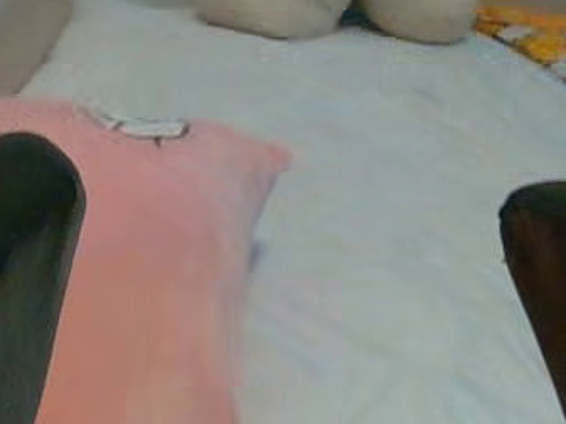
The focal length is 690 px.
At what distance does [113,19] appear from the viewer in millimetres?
1046

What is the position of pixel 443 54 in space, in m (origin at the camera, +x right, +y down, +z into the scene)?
(0.251, -0.247, 1.077)

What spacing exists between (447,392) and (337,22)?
822 millimetres

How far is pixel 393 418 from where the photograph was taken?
39.5cm

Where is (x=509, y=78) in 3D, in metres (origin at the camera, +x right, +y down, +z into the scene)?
(0.327, -0.195, 1.005)

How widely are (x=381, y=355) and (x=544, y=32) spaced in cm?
96.5

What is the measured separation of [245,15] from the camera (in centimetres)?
104.1

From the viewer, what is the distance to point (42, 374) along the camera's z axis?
94 millimetres

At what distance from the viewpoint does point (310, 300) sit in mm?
481

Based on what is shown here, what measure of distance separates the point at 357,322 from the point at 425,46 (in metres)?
0.744

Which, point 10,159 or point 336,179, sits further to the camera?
point 336,179

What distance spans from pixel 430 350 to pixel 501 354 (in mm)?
47

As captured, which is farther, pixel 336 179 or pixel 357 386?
pixel 336 179

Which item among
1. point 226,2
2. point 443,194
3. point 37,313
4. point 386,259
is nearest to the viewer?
point 37,313

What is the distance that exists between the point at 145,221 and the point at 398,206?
0.360 metres

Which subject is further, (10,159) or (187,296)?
(187,296)

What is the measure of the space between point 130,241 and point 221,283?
0.160ft

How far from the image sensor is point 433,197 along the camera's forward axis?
2.148 ft

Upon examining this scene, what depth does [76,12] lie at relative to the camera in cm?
104.9

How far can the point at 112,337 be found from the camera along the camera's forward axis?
0.249 metres

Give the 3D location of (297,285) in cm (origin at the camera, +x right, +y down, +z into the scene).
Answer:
(0.9, 5.1, 49.5)

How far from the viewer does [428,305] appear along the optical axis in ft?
1.635

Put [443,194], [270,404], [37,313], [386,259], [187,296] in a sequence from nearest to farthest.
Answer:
[37,313]
[187,296]
[270,404]
[386,259]
[443,194]
